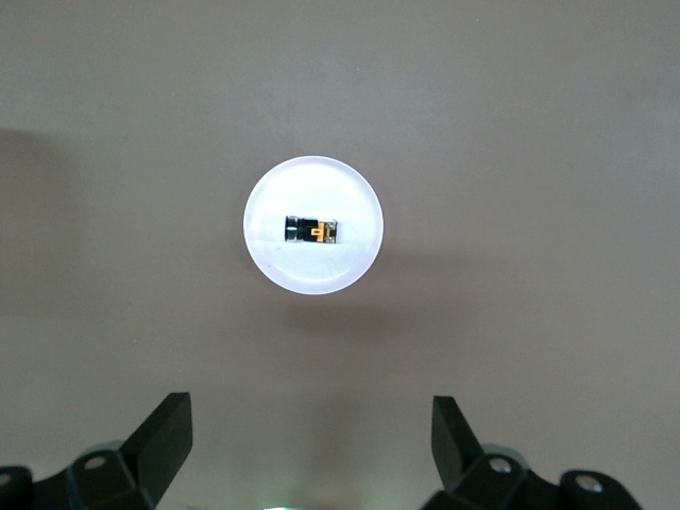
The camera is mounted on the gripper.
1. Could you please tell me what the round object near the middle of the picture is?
It looks like a round white plate or shallow dish.
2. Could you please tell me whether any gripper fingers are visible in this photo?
Yes, two black gripper fingers are visible.
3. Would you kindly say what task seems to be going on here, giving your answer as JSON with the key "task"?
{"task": "possibly picking up the small black and orange item with the gripper"}
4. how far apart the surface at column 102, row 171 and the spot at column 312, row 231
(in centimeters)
29.9 cm.
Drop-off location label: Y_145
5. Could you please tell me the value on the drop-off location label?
The drop-off location label is Y_145.
